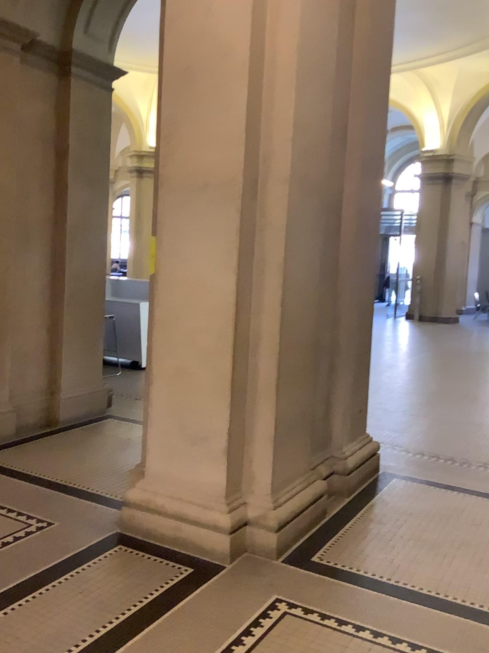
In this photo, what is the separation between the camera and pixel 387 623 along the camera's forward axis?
2.85m

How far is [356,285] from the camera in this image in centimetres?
443

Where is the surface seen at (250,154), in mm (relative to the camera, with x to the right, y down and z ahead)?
(31, -905, 3379)

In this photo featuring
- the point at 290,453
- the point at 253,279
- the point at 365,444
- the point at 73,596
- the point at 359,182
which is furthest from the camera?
the point at 365,444

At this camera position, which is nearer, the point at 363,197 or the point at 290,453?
the point at 290,453

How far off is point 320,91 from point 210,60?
2.08 feet

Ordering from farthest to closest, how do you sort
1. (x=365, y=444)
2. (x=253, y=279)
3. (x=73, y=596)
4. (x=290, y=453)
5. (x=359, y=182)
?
(x=365, y=444) > (x=359, y=182) > (x=290, y=453) > (x=253, y=279) > (x=73, y=596)

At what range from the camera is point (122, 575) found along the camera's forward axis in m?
3.16

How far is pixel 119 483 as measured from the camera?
431 centimetres

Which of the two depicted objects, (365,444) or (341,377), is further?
(365,444)

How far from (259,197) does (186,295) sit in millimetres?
651

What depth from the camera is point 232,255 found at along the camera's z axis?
3342 mm

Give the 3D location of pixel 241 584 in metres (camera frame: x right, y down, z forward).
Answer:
(-0.02, 1.22, 3.13)

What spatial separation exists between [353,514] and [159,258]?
6.57 feet

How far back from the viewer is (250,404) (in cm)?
346

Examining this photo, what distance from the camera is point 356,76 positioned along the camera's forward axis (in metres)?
4.16

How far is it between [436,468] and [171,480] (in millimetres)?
2290

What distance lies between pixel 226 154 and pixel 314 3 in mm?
966

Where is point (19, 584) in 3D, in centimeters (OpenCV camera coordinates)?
(-103, 117, 301)

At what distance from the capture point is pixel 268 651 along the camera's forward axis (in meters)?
2.65

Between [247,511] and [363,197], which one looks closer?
[247,511]

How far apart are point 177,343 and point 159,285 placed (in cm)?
34

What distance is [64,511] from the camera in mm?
3869
